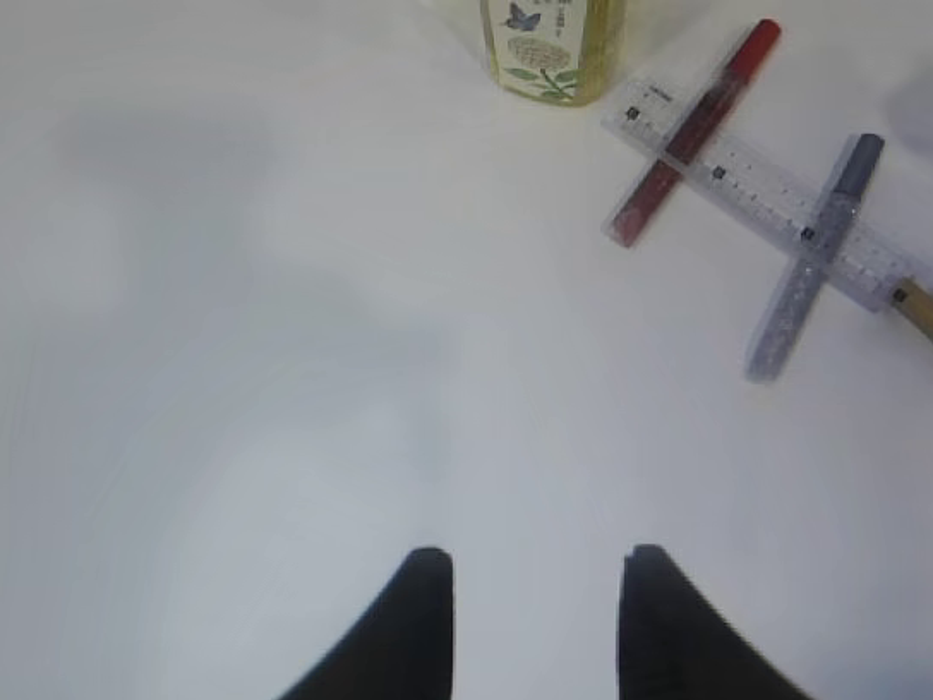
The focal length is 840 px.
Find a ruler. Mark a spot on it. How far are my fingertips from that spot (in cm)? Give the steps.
Where the fingertips would meet: pixel (534, 605), depth ~ 12.0 cm
Ruler: pixel (729, 172), depth ~ 41.0 cm
Forward = object depth - fingertip depth = 41.0 - 12.0 = 29.0 cm
Right of the fingertips ~ 10.0 cm
Down from the fingertips ~ -13.4 cm
Straight-line distance = sqrt(forward**2 + right**2 + down**2) = sqrt(29.0**2 + 10.0**2 + (-13.4)**2) = 33.5 cm
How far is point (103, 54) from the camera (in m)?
0.430
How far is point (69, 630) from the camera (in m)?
0.394
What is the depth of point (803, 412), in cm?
39.5
